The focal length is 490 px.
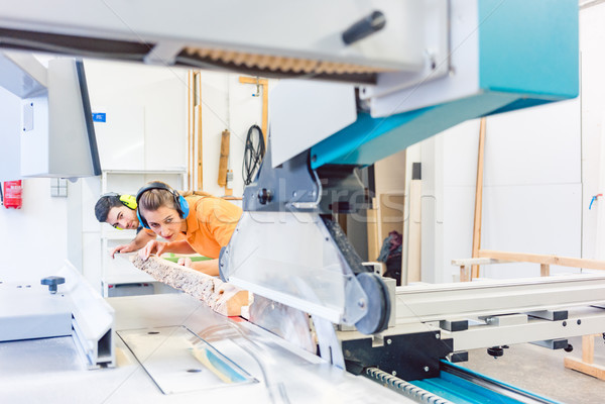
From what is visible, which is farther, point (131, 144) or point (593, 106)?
point (131, 144)

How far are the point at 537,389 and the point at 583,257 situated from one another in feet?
4.86

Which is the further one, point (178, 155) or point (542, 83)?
point (178, 155)

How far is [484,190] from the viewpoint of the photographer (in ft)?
16.1

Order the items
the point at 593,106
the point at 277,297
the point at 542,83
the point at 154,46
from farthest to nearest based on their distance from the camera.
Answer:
1. the point at 593,106
2. the point at 277,297
3. the point at 542,83
4. the point at 154,46

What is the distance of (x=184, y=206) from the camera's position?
2.41 metres

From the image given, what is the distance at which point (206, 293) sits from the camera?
1.75 metres

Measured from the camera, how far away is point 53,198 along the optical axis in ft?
15.5

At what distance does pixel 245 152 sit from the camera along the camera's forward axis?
17.2 ft

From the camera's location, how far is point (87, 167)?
1.31 metres

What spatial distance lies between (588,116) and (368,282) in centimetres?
412

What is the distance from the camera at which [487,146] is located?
4.84 meters

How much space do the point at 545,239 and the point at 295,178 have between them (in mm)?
4032

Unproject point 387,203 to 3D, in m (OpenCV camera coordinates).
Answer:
(1.01, 0.02, 5.83)

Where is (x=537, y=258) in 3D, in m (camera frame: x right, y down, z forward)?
(1.40, 0.33, 2.94)

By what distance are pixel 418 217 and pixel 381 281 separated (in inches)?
163

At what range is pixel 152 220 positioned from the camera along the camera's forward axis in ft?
8.07

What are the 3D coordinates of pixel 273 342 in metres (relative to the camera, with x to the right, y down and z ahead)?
(-0.07, 0.35, 1.24)

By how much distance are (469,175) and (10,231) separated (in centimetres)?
439

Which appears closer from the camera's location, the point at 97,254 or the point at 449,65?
the point at 449,65

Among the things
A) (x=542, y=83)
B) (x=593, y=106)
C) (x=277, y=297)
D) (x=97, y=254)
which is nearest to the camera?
(x=542, y=83)

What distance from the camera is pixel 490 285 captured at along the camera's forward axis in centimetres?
157

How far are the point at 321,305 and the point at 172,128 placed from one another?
14.7 ft
